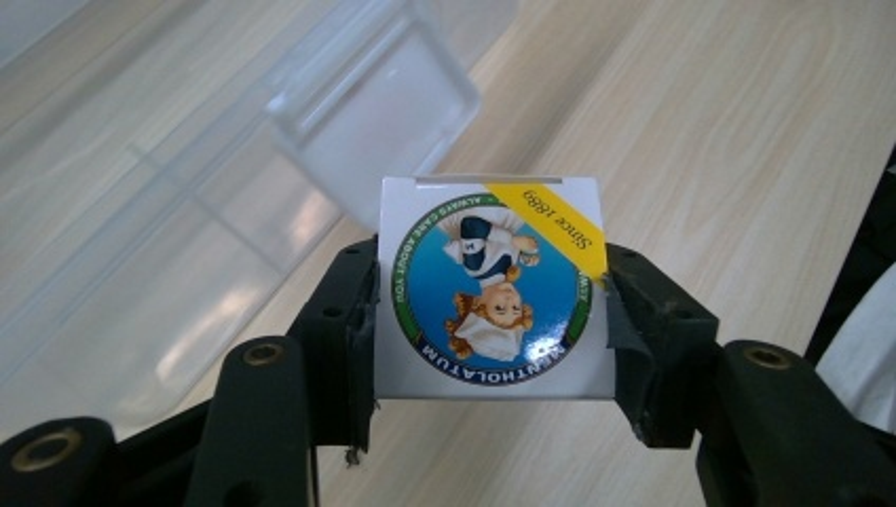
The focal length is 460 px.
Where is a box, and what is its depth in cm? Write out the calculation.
Position in the image: (493, 309)
Opposite edges: (381, 288), (601, 288)
Size in pixels = 601 − 381 = 220 px
True size ≈ 3.8 cm
Distance from the camera = focal length × true size / size in pixels = 460 × 3.8 / 220 = 7.9 cm
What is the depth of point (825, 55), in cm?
25.5
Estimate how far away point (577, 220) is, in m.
0.081
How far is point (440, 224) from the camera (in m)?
0.081
